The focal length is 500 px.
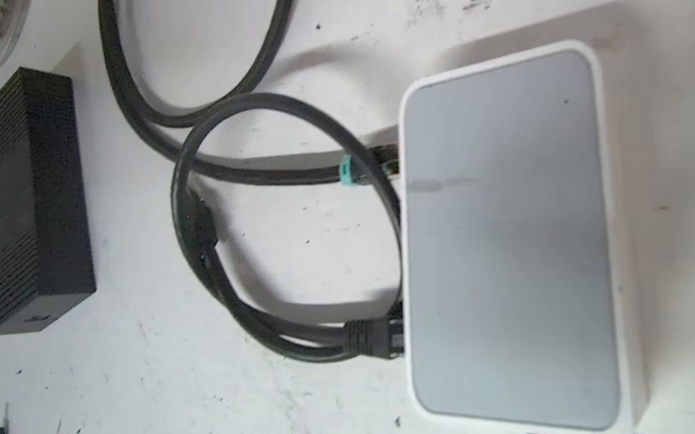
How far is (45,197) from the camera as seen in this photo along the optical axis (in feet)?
1.107

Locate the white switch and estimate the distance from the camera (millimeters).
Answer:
[512,233], 141 millimeters

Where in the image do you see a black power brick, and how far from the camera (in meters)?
(32, 201), 0.333 meters

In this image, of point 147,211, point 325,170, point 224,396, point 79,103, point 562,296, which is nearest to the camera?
point 562,296

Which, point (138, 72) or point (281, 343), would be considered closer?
point (281, 343)

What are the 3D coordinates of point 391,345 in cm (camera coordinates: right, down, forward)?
(1.7, 4.2, 18.0)

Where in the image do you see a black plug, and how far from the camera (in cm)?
(375, 341), 18.1 cm

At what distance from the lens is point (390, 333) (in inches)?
7.10

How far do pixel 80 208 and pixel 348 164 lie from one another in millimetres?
218

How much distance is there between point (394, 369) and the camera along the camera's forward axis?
194 mm

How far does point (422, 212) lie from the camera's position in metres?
0.162

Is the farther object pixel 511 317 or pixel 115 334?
pixel 115 334

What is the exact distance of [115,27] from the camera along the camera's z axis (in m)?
0.332

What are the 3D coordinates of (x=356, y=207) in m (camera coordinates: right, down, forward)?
(0.006, -0.004, 0.210)

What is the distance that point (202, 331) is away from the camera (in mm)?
270

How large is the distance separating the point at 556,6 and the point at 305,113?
9.8 cm

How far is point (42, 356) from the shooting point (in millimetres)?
372

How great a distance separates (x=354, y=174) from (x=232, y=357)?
111mm

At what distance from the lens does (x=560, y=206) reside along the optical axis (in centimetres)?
13.2

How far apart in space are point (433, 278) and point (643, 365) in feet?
0.217

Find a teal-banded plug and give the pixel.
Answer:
(358,170)
